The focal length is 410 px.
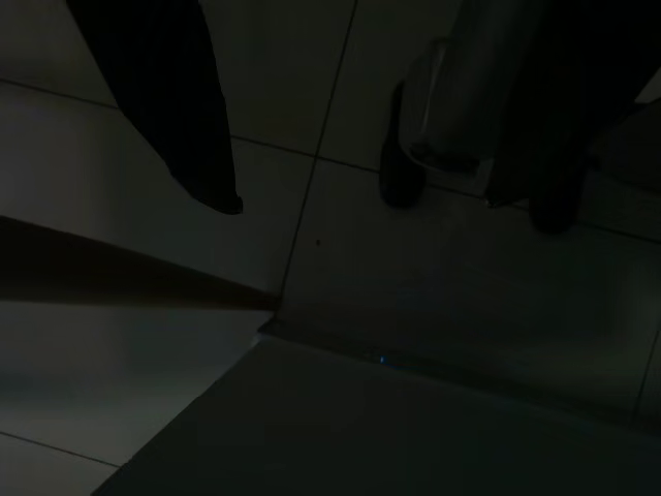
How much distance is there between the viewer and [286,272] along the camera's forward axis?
0.65 m

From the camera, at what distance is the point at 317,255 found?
642mm

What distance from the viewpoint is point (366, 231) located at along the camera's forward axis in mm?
633

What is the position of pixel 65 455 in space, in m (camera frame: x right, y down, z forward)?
(-0.472, 0.357, 0.724)

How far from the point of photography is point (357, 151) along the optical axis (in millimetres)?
627

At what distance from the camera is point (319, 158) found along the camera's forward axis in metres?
0.63

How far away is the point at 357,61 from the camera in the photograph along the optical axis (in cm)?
62.0

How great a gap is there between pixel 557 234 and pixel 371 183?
0.29m

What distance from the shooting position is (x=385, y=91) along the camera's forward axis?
0.62 metres

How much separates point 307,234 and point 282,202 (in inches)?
2.50

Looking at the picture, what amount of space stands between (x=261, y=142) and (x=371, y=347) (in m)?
0.36

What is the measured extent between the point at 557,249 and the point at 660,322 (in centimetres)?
19.2

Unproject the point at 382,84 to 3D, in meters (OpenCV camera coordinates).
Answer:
(0.079, -0.259, 0.619)

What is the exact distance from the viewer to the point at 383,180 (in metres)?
0.61

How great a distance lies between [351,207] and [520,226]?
0.832ft

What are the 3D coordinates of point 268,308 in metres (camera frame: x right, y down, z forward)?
(-0.095, 0.082, 0.628)

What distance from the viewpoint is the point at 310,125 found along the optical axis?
2.076 ft

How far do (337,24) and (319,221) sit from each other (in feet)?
0.99
